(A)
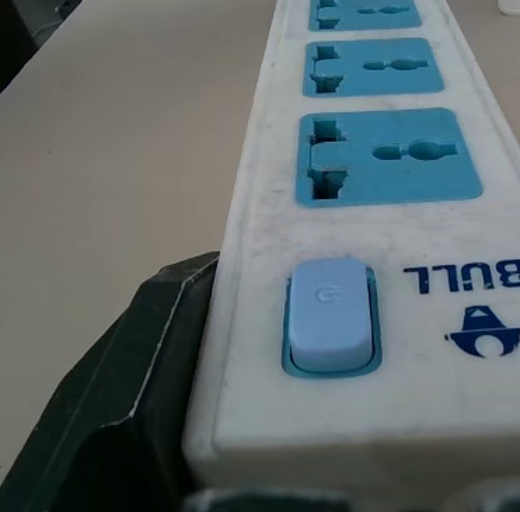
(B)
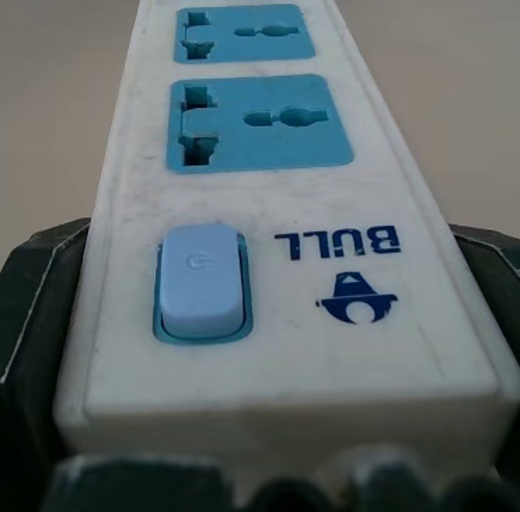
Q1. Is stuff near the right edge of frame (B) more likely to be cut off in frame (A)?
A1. yes

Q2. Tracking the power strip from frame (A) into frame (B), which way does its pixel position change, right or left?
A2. left

